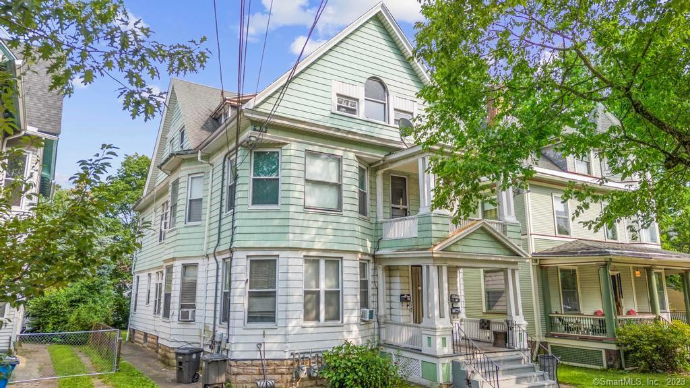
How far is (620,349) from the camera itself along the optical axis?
14.6m

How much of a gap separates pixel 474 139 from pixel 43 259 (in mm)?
9194

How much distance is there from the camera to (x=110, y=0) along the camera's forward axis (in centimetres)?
462

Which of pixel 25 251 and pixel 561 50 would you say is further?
pixel 561 50

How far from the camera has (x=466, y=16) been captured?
29.9 feet

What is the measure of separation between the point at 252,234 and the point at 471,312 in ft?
33.0

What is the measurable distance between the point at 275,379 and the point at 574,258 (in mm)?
11038

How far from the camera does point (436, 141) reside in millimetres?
10898

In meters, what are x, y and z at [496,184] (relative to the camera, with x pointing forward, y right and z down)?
(15.19, 5.08, -0.31)

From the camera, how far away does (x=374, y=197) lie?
13.9 metres

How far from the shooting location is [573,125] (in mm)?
10383

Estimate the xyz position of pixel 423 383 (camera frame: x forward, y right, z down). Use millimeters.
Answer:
(11312, 1963, 4742)

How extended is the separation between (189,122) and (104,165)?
38.2 ft

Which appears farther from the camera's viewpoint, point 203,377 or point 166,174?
point 166,174

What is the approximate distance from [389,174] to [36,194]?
11.2m

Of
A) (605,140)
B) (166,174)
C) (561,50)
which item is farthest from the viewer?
(166,174)

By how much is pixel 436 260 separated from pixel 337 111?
5.14 m

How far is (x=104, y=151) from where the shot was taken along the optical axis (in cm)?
454

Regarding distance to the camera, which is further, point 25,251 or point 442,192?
point 442,192

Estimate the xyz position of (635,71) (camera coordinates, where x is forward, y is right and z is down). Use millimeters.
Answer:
(8758, 5614, -2367)

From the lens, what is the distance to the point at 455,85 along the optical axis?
10117mm

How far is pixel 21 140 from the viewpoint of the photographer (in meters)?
3.93

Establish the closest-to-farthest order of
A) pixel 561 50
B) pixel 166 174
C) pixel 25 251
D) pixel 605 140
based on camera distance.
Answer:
pixel 25 251 < pixel 561 50 < pixel 605 140 < pixel 166 174
